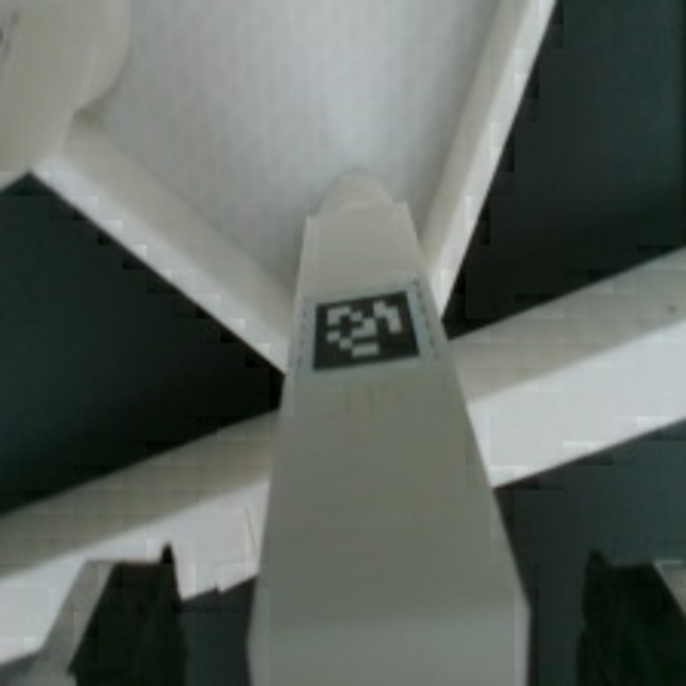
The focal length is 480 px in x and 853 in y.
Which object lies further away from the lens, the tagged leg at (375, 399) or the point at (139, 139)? the point at (139, 139)
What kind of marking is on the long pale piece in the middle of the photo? A black-and-white square fiducial tag
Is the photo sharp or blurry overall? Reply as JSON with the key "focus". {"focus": "blurry"}
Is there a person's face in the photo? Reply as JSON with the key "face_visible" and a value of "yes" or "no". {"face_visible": "no"}
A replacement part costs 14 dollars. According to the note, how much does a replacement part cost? A replacement part costs 14 dollars.
